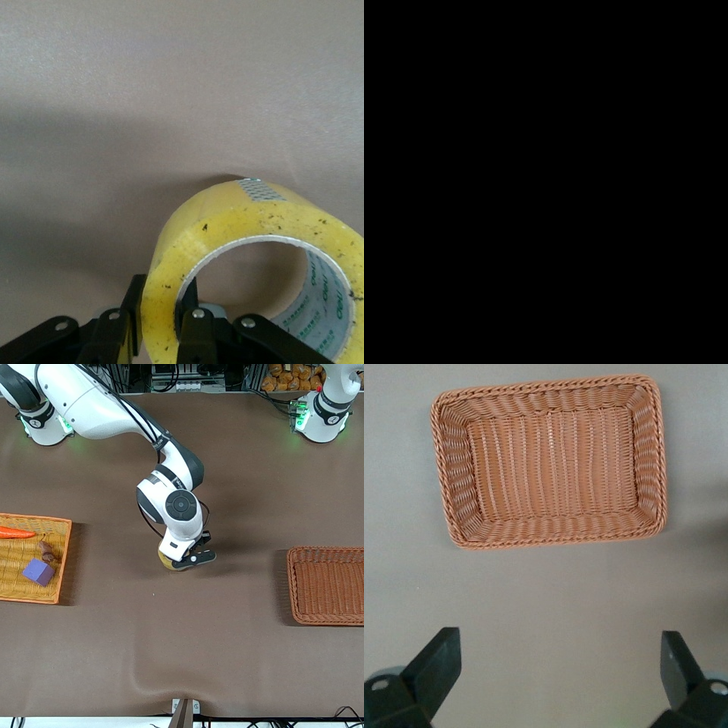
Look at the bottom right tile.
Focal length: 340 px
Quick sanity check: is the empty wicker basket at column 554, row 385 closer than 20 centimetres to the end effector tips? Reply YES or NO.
NO
